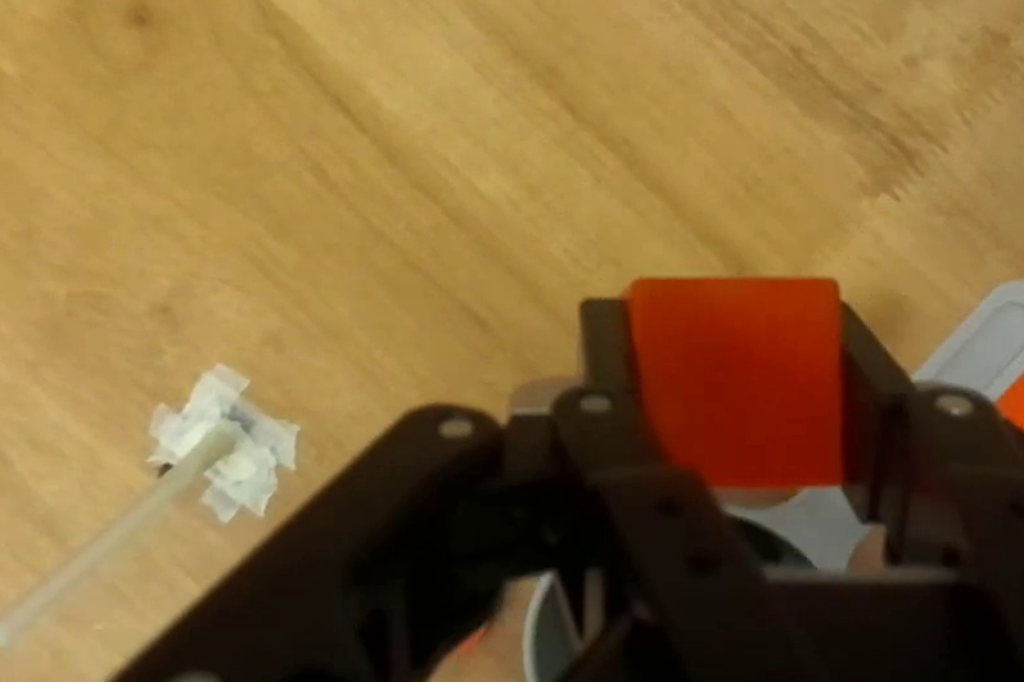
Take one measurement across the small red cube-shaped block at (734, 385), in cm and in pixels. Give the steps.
Physical size ≈ 3.3 cm
Edge pixels: (734, 279), (734, 489)
Apparent size = 489 - 279 = 210 px
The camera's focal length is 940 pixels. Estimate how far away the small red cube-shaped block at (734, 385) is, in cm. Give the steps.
Depth = focal length × physical size / apparent size = 940 × 3.3 / 210 = 14.8 cm
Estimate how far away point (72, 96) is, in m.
0.303
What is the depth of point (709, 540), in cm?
9.2
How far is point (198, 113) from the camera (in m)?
0.299
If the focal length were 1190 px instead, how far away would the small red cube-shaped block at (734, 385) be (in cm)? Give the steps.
Depth = focal length × physical size / apparent size = 1190 × 3.3 / 210 = 18.7 cm
